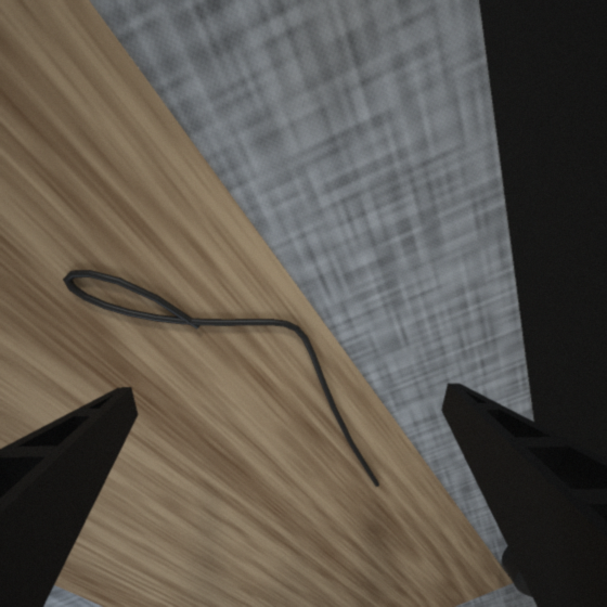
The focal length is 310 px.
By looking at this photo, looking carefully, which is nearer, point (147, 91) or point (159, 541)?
point (147, 91)

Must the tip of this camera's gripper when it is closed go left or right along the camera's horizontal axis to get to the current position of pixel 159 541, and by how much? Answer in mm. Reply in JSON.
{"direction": "left", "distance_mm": 110}

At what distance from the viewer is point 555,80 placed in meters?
0.909

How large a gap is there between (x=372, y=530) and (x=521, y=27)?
123.2cm

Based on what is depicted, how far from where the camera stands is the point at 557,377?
55.25 inches

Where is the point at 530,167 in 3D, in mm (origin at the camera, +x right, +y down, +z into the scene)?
(733, -439, 1006)

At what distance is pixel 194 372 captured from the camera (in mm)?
183

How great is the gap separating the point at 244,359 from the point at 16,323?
4.62 inches

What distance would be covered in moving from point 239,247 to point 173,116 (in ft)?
0.197

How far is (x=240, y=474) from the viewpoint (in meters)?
0.222

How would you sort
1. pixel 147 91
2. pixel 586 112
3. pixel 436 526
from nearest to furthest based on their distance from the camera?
pixel 147 91, pixel 436 526, pixel 586 112

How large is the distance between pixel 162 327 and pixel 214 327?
2.8 centimetres

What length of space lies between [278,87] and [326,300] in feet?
0.331

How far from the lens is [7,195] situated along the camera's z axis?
136 millimetres

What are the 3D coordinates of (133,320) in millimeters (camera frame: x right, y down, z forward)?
(-90, 9, 166)

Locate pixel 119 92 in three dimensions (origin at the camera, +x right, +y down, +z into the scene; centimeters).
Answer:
(-7.3, -8.4, 12.4)

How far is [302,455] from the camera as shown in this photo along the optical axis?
22.0 centimetres

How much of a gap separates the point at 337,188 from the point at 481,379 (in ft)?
0.518

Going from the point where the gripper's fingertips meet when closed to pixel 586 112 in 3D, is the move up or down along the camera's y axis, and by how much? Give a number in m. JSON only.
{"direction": "up", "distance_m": 0.616}

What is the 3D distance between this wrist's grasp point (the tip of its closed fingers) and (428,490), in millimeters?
213

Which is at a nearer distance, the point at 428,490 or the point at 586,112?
the point at 428,490

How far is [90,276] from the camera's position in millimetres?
150

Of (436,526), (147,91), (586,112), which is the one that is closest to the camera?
(147,91)

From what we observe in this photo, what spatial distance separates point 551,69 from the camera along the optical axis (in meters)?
0.897

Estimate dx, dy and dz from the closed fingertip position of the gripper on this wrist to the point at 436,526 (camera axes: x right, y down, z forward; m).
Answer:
(0.119, 0.162, 0.167)

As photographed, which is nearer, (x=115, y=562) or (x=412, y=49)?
(x=412, y=49)

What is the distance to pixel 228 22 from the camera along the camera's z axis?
11.9 cm
